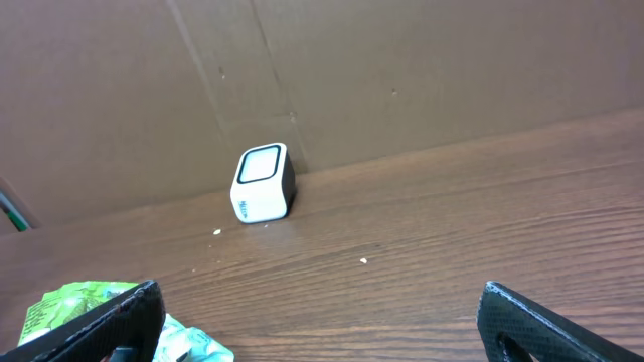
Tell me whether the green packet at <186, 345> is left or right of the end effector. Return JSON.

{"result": "left"}

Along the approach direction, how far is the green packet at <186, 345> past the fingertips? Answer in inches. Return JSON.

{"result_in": 4.8}

